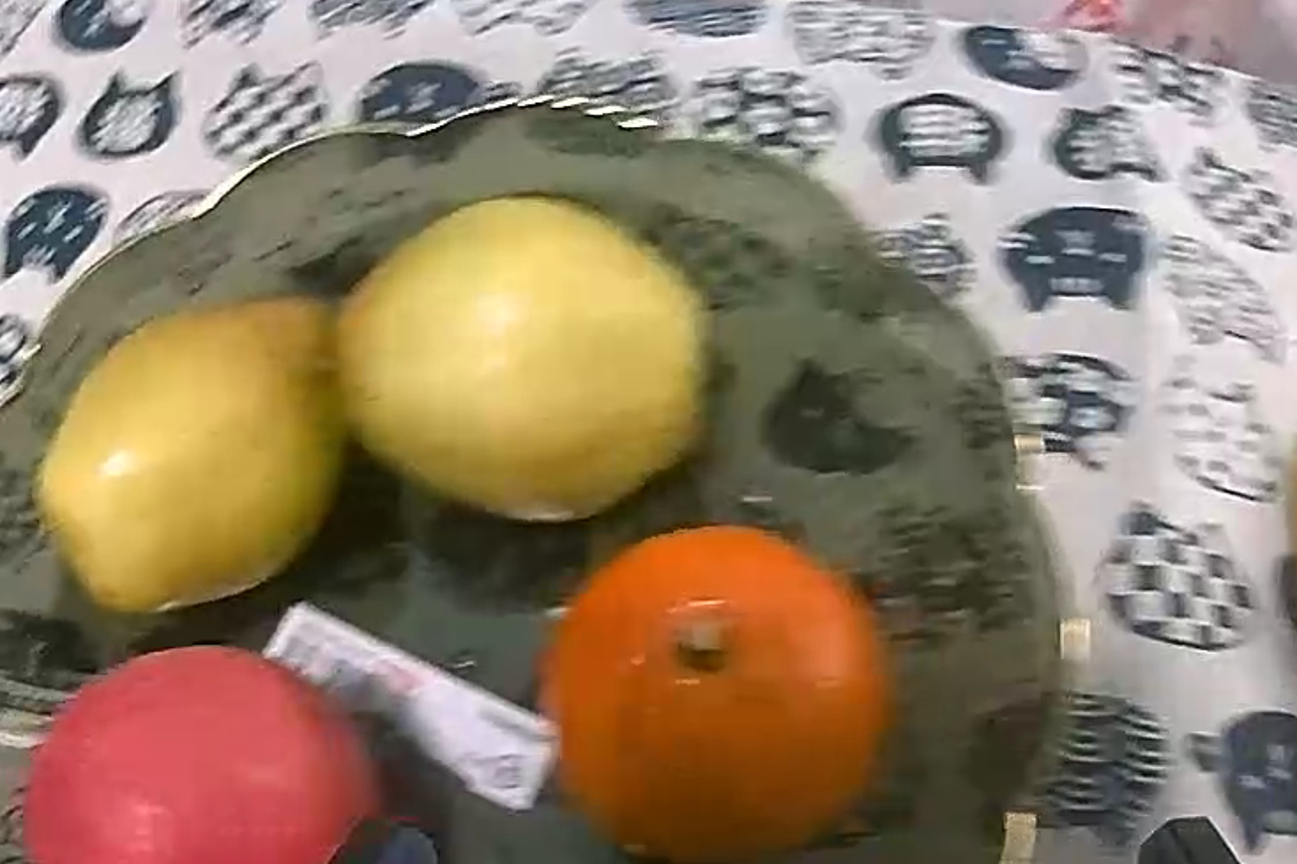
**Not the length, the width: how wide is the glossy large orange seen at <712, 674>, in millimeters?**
60 millimeters

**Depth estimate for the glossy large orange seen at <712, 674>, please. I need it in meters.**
0.18 meters

